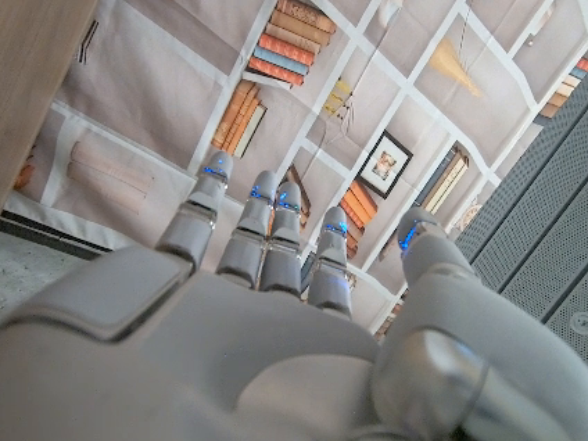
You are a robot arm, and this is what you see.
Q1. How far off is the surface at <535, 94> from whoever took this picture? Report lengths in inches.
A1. That's 26.8 in.

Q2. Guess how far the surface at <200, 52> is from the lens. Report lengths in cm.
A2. Around 52.6 cm.

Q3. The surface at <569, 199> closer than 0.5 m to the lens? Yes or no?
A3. No

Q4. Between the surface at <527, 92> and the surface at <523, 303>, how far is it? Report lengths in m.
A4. Best guess: 0.897 m.

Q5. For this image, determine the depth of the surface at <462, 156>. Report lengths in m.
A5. 0.701 m, roughly.

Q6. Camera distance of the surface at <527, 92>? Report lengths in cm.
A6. I'd say 67.3 cm.

